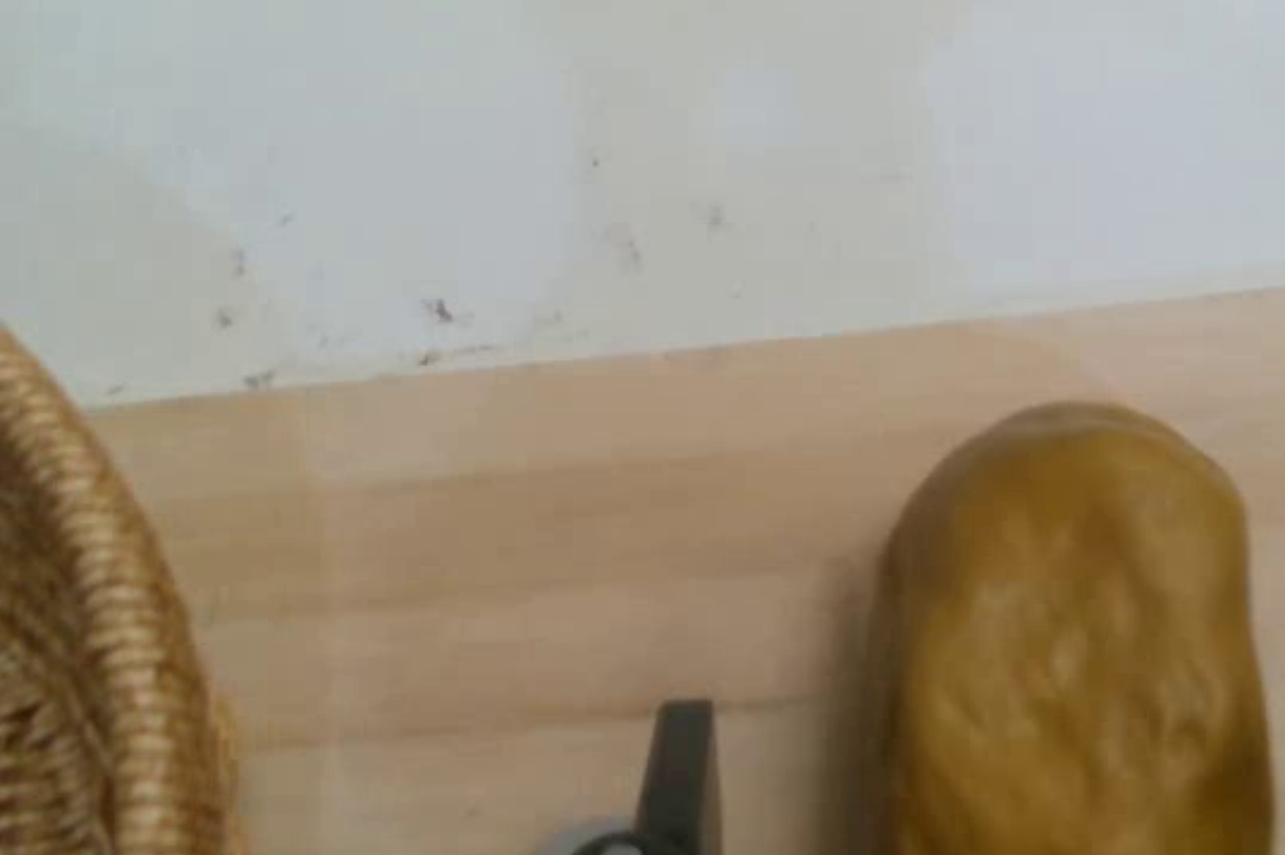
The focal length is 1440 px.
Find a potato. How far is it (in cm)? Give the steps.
Position in the image: (1064, 657)
Edge pixels: (886, 700), (1254, 664)
Span in the image = sqrt((1254 - 886)^2 + (700 - 664)^2) = 370 px
Real span: about 5.5 cm
Distance = focal length * real span / span in the image = 1440 * 5.5 / 370 = 21.4 cm
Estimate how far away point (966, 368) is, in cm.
28.7
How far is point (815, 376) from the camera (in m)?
0.29
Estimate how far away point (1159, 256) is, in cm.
29.5
